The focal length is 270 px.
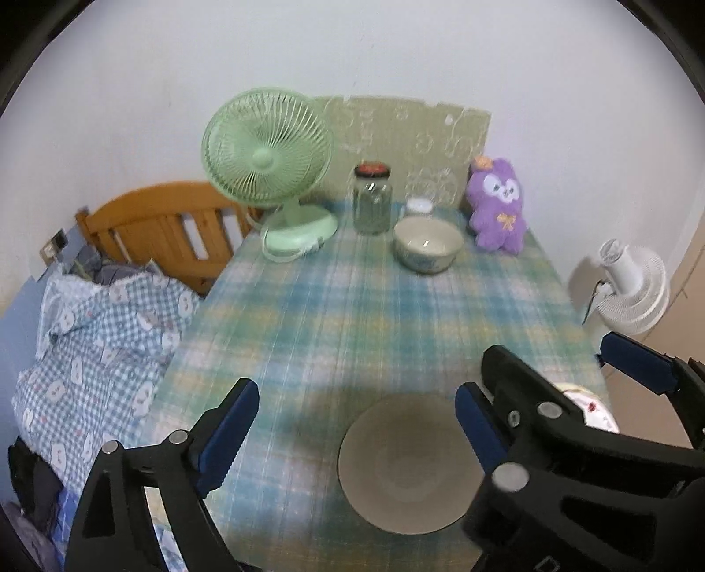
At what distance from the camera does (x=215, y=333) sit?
1.267 feet

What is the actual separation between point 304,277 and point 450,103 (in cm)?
48.8

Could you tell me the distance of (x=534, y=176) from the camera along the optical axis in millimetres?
512

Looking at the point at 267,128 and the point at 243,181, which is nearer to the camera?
the point at 267,128

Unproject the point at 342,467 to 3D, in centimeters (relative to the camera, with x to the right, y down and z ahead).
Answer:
(-1.1, 13.2, 19.4)

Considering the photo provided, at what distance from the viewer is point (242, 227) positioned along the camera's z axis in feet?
2.242

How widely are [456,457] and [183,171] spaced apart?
0.869 m

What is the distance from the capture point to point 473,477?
17.8 centimetres

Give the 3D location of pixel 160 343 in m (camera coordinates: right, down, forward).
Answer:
(-0.548, 0.105, 0.610)

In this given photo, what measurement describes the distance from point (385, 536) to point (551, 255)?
0.838m

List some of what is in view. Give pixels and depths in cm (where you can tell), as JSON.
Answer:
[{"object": "cream bowl", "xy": [428, 251]}, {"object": "grey-brown plate", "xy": [408, 462], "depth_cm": 20.5}]

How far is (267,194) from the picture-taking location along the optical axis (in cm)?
40.6

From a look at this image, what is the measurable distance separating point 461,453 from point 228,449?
196 mm

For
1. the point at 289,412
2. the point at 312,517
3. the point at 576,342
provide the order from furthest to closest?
the point at 576,342
the point at 289,412
the point at 312,517

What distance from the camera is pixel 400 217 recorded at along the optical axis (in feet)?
1.824

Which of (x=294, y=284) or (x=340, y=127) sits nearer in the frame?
(x=294, y=284)

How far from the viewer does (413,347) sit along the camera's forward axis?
36.8 cm

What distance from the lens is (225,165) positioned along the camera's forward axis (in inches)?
13.86
